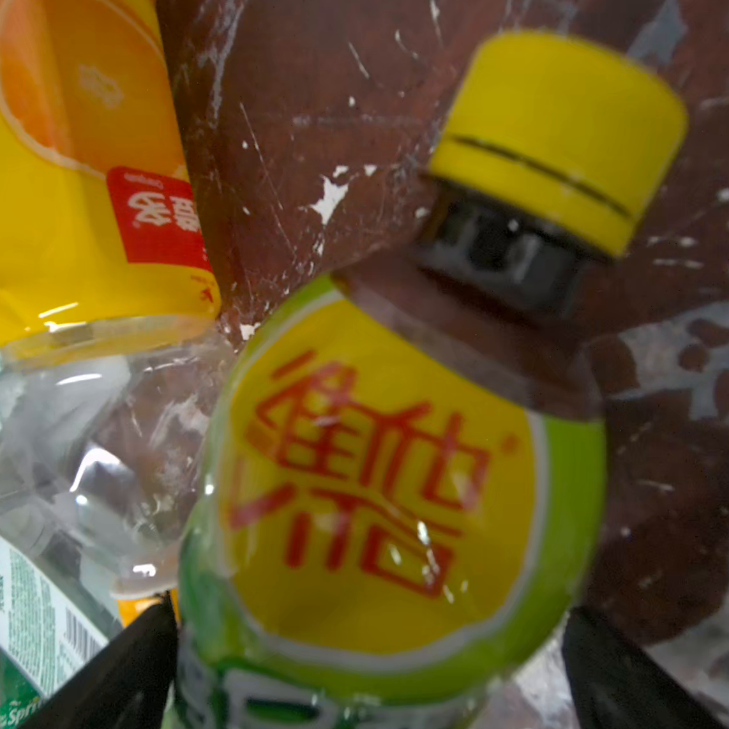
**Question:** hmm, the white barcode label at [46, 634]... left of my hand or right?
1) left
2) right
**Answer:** 1) left

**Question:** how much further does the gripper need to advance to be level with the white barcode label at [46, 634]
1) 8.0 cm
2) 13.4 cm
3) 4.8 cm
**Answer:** 3) 4.8 cm

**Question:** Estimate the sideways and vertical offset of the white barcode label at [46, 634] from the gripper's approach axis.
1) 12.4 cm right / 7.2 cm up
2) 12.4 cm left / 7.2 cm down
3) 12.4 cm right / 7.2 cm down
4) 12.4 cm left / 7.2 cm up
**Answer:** 2) 12.4 cm left / 7.2 cm down

